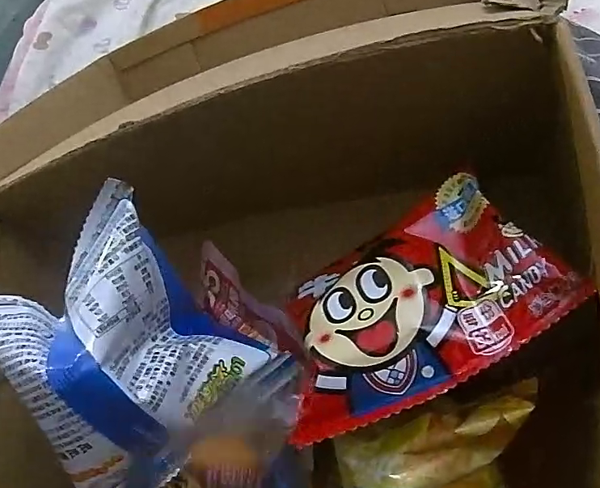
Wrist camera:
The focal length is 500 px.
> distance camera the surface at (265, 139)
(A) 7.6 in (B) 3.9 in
(A)
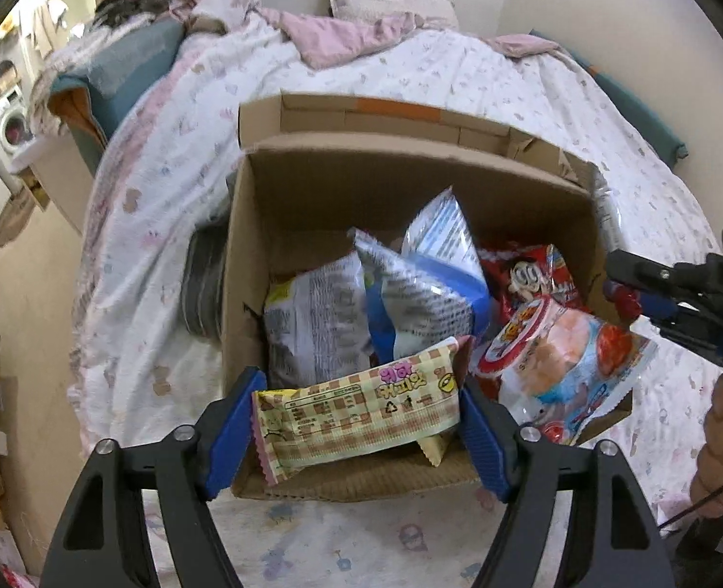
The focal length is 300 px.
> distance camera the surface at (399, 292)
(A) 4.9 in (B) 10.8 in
(A)
